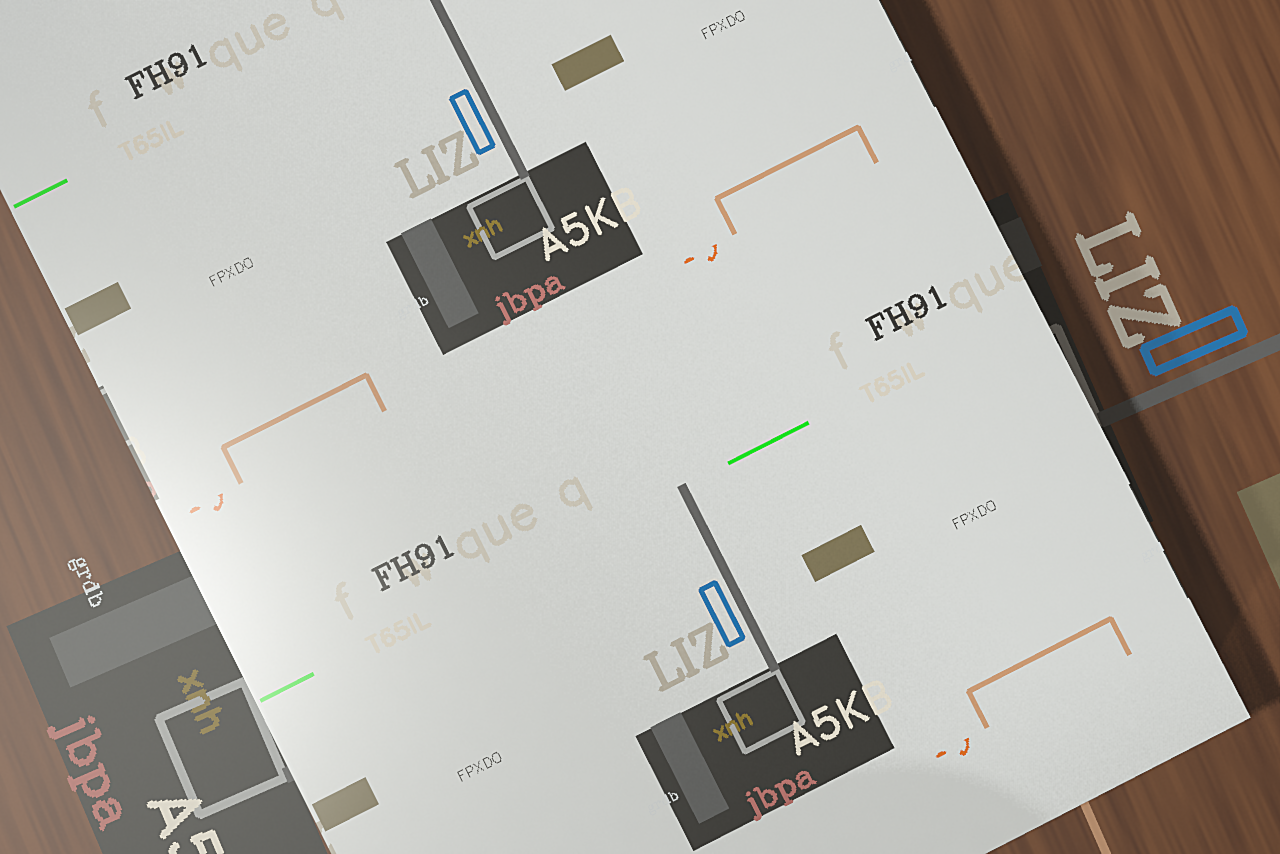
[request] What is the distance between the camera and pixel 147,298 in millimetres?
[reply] 433 mm.
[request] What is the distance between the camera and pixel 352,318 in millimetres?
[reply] 433 mm.
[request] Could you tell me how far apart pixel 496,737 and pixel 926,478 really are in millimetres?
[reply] 92 mm.
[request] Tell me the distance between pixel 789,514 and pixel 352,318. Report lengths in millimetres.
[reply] 88 mm.
